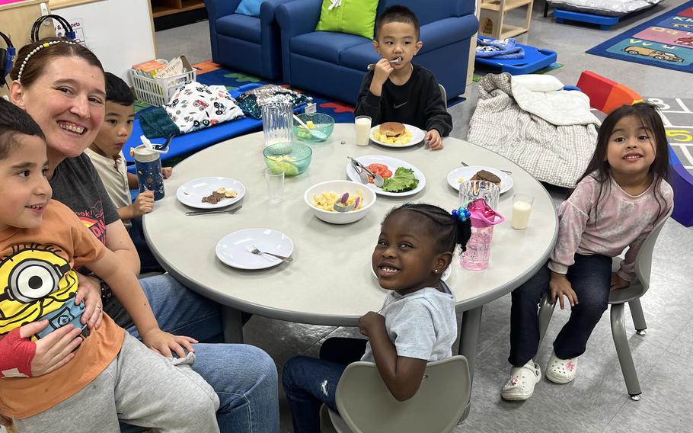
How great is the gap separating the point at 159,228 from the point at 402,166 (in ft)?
2.86

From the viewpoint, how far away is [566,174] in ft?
11.3

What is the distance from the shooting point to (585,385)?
223cm

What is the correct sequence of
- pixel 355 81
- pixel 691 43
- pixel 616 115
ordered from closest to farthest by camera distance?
pixel 616 115 < pixel 355 81 < pixel 691 43

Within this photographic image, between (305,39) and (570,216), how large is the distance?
337 centimetres

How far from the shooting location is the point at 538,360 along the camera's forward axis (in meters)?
2.34

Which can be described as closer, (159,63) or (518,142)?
(518,142)

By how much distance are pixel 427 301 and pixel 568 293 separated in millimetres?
843

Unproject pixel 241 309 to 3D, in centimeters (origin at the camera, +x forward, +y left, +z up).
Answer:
(158, 27, -24)

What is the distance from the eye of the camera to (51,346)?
128cm

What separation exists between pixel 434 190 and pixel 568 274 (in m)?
0.55

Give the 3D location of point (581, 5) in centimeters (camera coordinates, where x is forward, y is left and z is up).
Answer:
(722, -277, 249)

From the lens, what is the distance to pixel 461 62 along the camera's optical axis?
4.85 metres

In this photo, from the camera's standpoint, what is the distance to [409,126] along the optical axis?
2.58 meters

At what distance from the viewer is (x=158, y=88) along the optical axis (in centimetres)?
447

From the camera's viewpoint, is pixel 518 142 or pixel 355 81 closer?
pixel 518 142

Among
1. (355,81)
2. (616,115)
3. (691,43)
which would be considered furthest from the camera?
(691,43)

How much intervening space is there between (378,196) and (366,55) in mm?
2595

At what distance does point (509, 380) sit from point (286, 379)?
91 cm

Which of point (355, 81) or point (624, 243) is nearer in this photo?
point (624, 243)

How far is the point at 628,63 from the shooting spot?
596 centimetres

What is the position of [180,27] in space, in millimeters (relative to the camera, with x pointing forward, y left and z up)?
(7254, 1974, 2245)

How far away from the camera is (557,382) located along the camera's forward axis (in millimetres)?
2219
